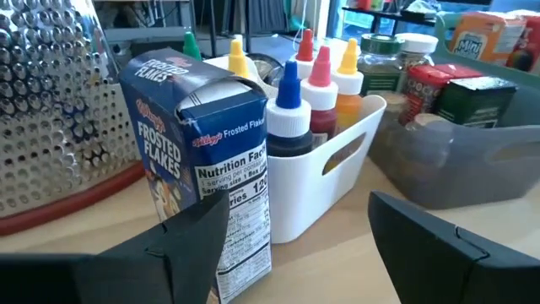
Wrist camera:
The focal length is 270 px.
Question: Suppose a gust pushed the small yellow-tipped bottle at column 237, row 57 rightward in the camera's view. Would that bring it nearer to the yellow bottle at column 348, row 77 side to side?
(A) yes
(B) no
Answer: (A) yes

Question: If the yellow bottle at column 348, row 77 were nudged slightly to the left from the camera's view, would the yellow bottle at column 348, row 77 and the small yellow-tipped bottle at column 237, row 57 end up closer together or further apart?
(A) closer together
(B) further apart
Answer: (A) closer together

